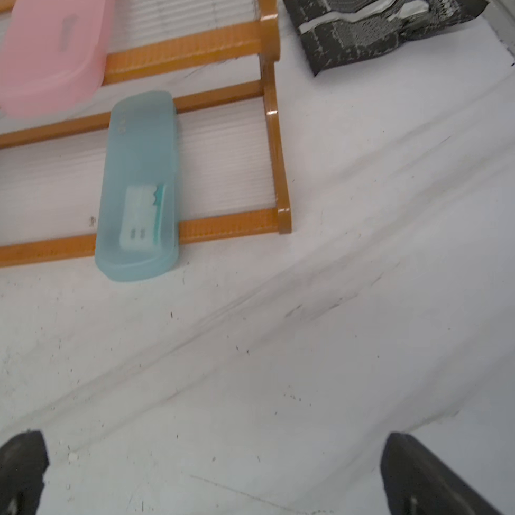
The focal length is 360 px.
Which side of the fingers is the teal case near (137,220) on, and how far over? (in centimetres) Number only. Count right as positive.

-7.5

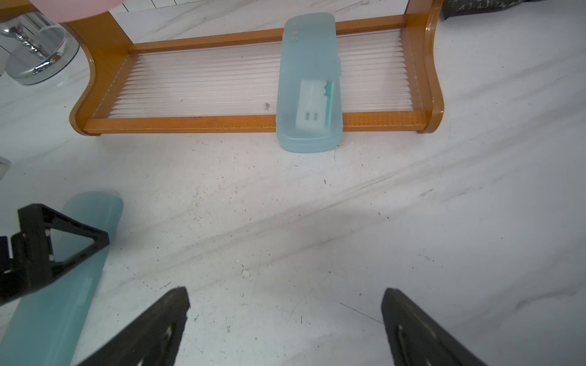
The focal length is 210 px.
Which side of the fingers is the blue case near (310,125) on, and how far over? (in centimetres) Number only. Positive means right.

2.5

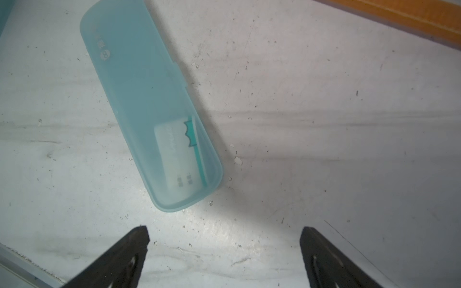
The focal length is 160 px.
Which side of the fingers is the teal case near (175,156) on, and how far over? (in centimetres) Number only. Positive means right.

-5.1

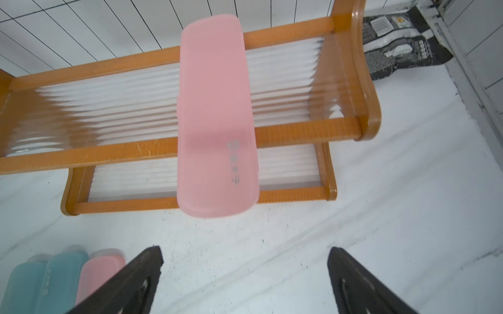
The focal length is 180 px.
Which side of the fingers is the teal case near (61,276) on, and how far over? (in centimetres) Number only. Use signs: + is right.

-32.5

